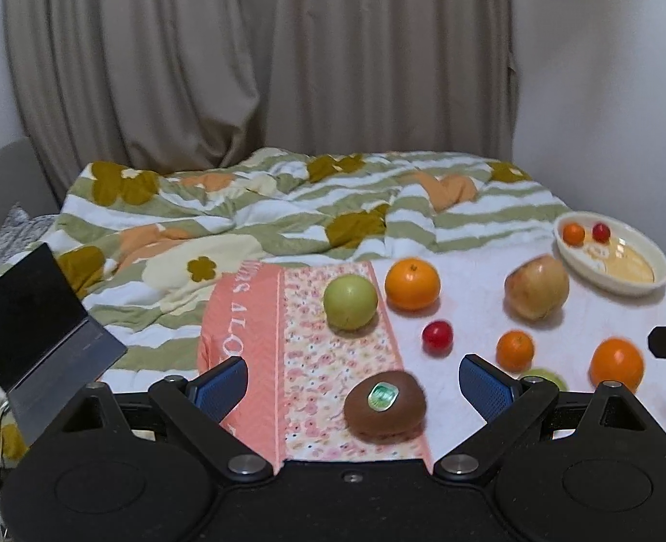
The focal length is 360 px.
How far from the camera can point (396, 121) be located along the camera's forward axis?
1466 mm

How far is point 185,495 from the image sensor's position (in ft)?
0.16

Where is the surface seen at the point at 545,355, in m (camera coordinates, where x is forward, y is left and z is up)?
(0.308, -0.210, -0.083)

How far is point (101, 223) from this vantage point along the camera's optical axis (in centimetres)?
90.9

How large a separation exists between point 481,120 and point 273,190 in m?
1.04

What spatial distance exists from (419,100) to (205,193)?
977mm

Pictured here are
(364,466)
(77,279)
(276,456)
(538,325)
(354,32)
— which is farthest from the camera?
(354,32)

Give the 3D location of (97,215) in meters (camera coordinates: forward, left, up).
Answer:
(0.917, 0.714, 0.169)

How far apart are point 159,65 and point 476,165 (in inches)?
48.98

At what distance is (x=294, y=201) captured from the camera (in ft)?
3.51

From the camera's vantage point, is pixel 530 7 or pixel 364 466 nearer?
pixel 364 466

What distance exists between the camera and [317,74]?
1.32 m

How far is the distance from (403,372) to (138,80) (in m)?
1.41

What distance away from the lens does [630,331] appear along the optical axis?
12.31 inches

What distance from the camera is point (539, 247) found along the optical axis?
466mm

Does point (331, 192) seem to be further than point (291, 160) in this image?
No

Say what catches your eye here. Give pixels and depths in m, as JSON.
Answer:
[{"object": "kiwi", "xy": [385, 404], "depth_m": 0.243}]

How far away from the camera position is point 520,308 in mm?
334
